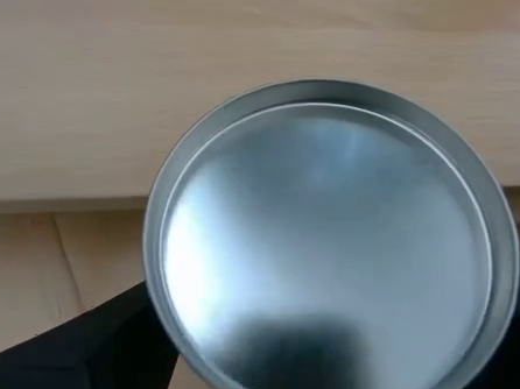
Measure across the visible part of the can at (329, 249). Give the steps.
Physical size: about 7.4 cm
Endpoints: (143, 249), (518, 249)
Size in the image = 518 - 143 = 375 px
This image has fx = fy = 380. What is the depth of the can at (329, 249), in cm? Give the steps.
Depth = focal length * physical size / size in the image = 380 * 7.4 / 375 = 7.5 cm
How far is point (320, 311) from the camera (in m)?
0.072
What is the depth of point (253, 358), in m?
0.068
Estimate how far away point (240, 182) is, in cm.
8.1
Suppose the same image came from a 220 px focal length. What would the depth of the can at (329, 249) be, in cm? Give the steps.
Depth = focal length * physical size / size in the image = 220 * 7.4 / 375 = 4.3 cm
